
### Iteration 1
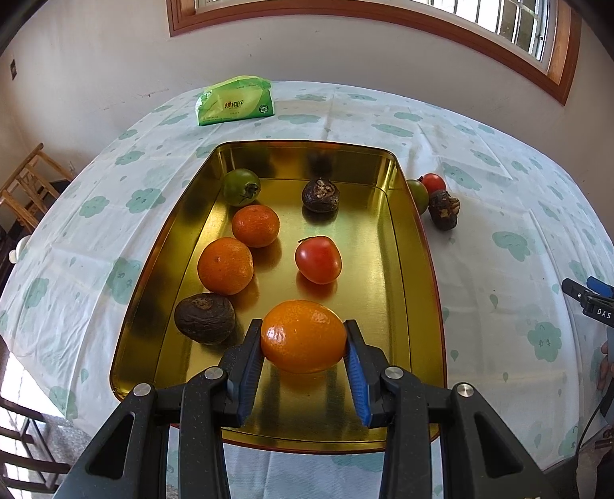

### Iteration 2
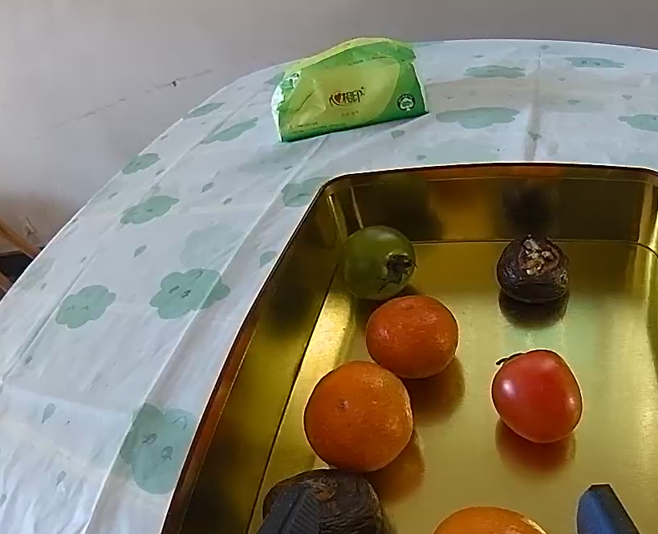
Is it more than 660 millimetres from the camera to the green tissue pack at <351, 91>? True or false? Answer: False
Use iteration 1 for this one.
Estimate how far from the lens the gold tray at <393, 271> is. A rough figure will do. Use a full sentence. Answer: Measured from the camera, the gold tray at <393, 271> is 191 millimetres away.
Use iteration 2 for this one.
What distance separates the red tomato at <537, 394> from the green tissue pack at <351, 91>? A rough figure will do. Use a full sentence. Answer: A string stretched from the red tomato at <537, 394> to the green tissue pack at <351, 91> would measure 338 millimetres.
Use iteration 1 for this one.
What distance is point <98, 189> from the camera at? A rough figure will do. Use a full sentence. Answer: The picture puts point <98, 189> at a depth of 272 millimetres.
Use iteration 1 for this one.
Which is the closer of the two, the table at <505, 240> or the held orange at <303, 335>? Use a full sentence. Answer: In the comparison between the table at <505, 240> and the held orange at <303, 335>, the closer to the camera is the held orange.
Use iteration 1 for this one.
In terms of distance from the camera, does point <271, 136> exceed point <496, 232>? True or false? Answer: True
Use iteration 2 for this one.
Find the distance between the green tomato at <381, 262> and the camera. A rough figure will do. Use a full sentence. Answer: The distance from the camera to the green tomato at <381, 262> is 228 millimetres.
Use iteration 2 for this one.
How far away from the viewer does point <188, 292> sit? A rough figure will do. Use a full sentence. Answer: Looking through the camera, point <188, 292> is about 311 millimetres away.
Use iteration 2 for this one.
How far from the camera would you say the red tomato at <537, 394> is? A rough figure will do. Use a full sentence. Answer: Seen from the camera, the red tomato at <537, 394> lies at a depth of 153 millimetres.
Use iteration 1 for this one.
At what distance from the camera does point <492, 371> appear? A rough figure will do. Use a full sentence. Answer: From the lens, point <492, 371> is about 134 millimetres away.
